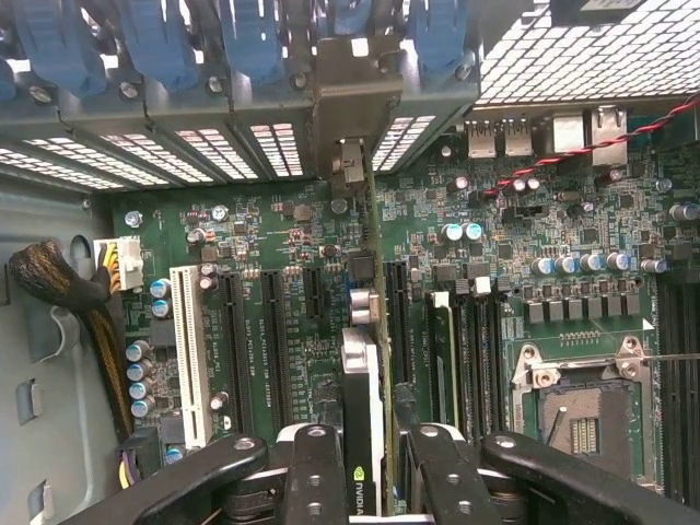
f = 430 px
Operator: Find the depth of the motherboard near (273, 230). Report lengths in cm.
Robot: 21.3
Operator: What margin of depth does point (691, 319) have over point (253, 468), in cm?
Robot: 13.9
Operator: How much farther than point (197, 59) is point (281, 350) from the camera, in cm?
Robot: 11.5
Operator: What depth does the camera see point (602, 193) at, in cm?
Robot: 22.2
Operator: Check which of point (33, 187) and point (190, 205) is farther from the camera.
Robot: point (190, 205)
